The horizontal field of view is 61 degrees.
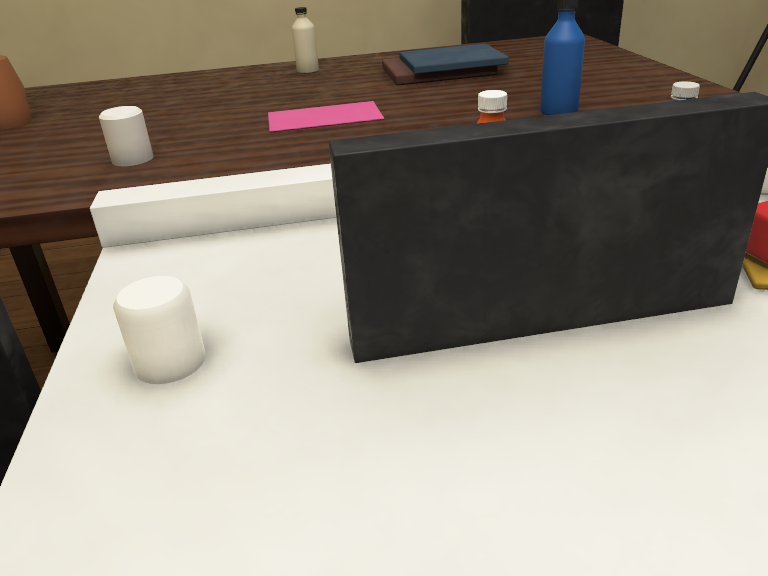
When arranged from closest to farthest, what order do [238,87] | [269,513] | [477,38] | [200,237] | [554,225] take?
[269,513], [554,225], [200,237], [238,87], [477,38]

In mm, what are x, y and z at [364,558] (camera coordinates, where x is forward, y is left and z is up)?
(441, 13, -184)

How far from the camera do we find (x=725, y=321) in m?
0.650

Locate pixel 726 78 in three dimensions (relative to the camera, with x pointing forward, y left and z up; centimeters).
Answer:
(292.5, -154.7, 94.6)

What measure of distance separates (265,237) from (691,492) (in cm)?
60.1

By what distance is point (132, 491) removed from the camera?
505 mm

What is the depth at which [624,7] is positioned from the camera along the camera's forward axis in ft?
8.806

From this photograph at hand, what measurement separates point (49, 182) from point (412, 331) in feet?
2.466

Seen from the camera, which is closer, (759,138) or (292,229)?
(759,138)

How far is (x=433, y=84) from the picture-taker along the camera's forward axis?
1454mm

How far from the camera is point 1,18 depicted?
2.311m

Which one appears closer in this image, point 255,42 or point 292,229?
point 292,229

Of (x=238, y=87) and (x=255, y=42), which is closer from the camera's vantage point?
(x=238, y=87)

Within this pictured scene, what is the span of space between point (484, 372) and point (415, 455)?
0.401 feet

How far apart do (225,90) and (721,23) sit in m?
2.325

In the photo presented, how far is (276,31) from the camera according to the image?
249.3cm

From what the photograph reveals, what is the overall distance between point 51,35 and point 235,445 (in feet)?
7.780

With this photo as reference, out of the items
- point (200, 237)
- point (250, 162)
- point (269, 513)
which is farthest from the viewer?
point (250, 162)

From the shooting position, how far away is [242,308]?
726mm

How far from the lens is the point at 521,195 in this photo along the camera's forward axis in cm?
56.8

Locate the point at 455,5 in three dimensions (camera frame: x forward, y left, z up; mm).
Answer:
(2562, -283, 1117)

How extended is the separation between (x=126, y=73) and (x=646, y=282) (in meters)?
2.358

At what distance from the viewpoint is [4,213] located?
955 mm
